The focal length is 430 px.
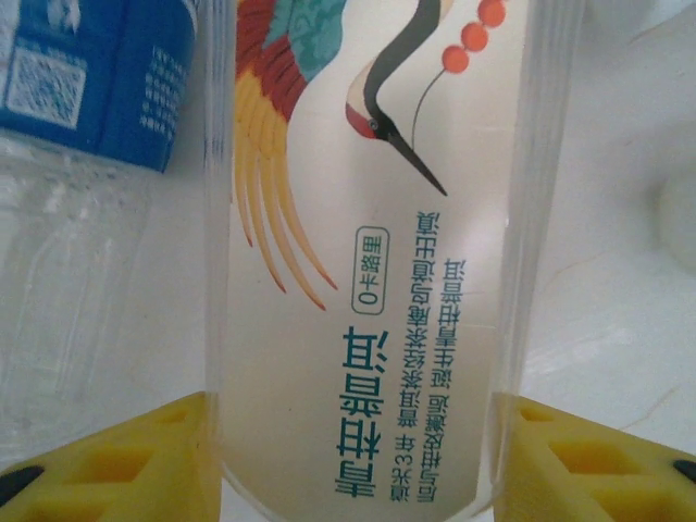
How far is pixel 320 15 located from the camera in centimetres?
6.6

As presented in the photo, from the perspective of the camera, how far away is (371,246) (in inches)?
2.79

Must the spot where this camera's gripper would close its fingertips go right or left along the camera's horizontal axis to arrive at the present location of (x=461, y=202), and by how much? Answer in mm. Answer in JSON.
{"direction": "right", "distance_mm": 17}

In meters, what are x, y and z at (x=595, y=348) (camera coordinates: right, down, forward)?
(0.095, 0.034, 0.163)

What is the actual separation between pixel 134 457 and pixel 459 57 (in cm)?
8.3

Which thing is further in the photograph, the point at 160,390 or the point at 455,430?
the point at 160,390

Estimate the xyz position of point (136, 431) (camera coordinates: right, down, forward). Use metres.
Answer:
(-0.038, 0.030, 0.075)

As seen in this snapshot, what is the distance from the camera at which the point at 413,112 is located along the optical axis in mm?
67

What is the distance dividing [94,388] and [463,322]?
0.502 ft

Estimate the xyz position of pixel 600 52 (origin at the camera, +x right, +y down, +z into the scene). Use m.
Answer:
(0.093, -0.077, 0.157)

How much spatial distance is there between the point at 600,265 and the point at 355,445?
0.431 ft

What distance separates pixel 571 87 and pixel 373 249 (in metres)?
0.132

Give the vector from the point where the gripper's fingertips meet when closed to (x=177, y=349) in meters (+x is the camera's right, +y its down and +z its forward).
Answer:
(-0.067, -0.001, 0.069)

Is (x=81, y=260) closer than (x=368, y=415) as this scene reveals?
No

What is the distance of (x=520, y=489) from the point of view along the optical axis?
2.95 inches

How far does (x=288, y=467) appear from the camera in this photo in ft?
0.255

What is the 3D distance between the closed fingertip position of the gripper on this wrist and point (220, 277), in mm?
88

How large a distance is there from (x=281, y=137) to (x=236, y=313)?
3.2 centimetres

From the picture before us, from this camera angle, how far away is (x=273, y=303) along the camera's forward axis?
2.93 inches

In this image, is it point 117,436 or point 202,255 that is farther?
point 202,255

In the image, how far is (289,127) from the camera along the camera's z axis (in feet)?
0.227

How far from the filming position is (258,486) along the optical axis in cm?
7.9

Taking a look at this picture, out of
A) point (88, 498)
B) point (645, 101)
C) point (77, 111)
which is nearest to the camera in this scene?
point (88, 498)

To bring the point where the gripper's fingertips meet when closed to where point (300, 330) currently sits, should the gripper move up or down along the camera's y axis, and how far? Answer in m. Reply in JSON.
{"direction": "up", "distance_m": 0.023}

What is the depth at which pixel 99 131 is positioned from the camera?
107 mm

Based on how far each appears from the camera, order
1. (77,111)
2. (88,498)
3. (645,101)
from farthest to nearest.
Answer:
(645,101)
(77,111)
(88,498)

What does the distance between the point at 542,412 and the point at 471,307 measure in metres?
0.028
